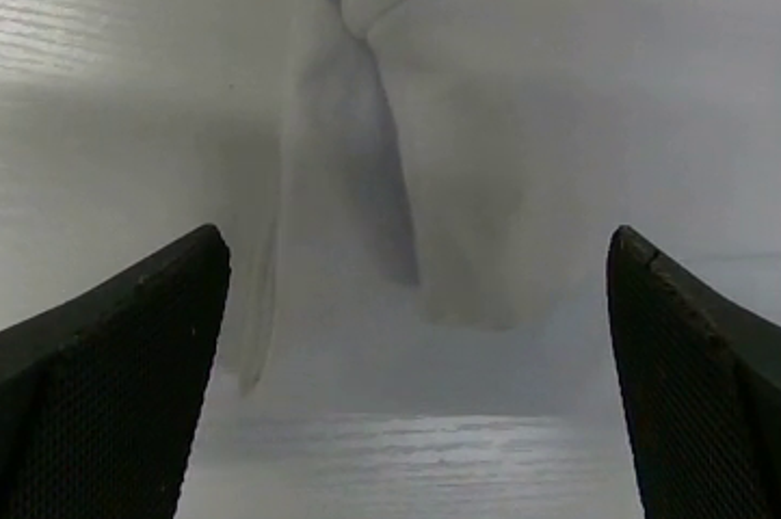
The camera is 7.3 inches above the tabletop.
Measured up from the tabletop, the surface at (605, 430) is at 0.0 inches.
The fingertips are 1.8 inches off the tabletop.
